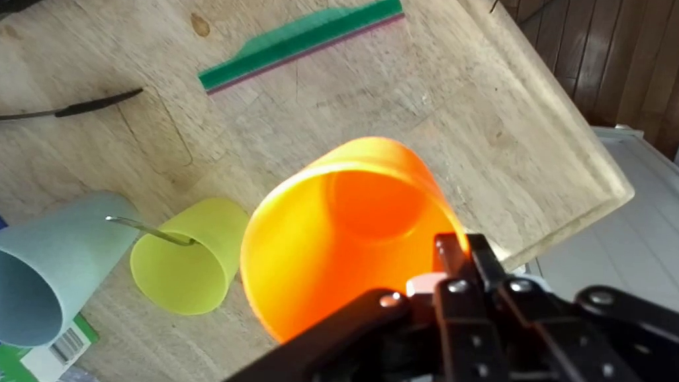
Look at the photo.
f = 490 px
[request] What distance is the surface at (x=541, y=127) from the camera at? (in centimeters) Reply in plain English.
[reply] Relative to the camera, the surface at (x=541, y=127) sits at a depth of 36.2 centimeters.
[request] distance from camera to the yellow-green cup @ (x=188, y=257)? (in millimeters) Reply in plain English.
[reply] The range from the camera to the yellow-green cup @ (x=188, y=257) is 396 millimeters.
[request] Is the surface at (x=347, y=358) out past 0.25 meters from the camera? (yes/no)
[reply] no
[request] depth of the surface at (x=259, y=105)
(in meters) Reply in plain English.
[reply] The camera sees the surface at (x=259, y=105) at a depth of 0.400 meters.
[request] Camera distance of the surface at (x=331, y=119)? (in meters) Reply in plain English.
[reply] The surface at (x=331, y=119) appears at a camera distance of 0.394 meters.
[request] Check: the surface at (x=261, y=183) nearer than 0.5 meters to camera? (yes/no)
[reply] yes
